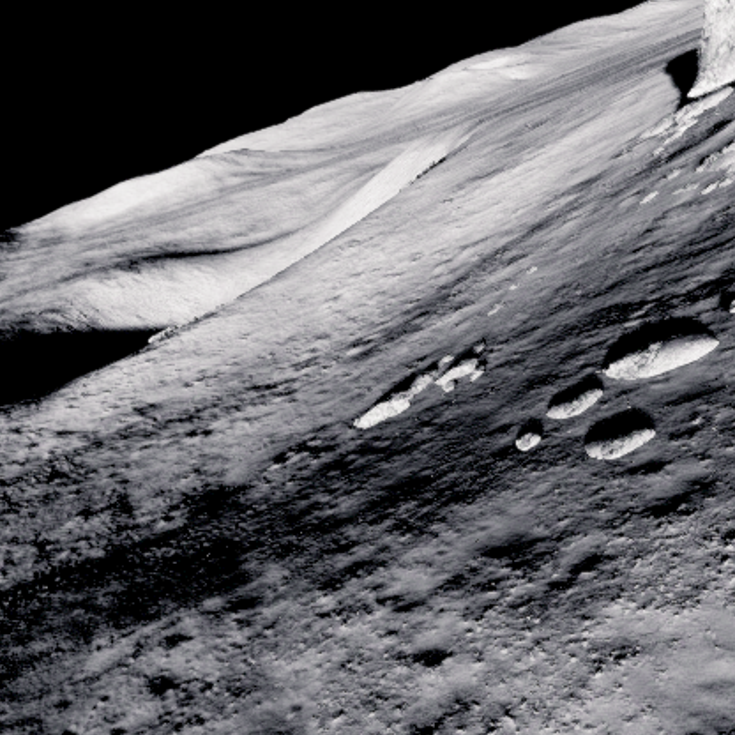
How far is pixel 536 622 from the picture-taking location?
22.1 feet

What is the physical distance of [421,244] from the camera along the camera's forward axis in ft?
129

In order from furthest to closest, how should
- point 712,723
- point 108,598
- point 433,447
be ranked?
point 108,598 > point 433,447 > point 712,723

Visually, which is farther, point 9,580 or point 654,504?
point 9,580

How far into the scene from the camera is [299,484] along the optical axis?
16340 millimetres

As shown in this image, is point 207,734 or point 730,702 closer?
point 730,702

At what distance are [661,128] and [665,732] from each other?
30679mm

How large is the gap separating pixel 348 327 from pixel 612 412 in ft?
80.0

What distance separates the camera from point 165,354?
46.2 meters

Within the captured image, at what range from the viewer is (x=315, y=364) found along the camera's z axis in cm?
3065

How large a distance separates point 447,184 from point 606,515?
1741 inches

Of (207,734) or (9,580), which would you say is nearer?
(207,734)

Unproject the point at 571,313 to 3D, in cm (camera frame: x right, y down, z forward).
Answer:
(596, -154, 1616)

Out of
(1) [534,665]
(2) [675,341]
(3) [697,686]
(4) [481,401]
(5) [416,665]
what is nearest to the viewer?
(3) [697,686]

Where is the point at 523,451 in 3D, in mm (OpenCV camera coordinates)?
(3044, 1636, 10666)

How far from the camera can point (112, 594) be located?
16.1 m

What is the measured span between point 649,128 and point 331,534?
2931 cm

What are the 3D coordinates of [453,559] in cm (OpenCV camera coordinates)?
(139, 309, 883)

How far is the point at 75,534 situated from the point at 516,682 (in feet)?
70.5

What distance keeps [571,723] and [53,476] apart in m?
32.8

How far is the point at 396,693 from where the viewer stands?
709 cm

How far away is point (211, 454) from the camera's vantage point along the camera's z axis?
25.2 meters

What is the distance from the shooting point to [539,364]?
14.2 meters
